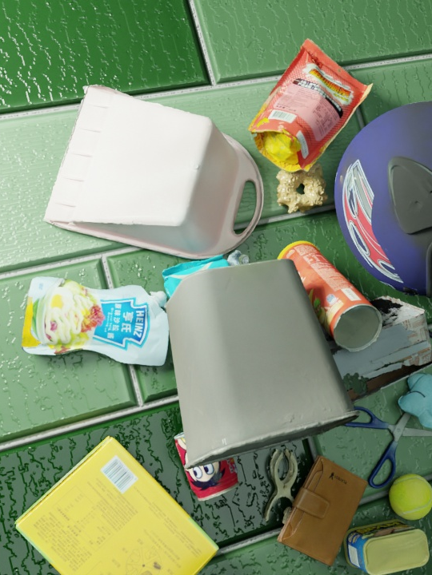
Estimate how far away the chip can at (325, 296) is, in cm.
101.5
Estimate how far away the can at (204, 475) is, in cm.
100.3
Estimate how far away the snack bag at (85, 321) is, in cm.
100.7
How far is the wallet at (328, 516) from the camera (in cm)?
104.3
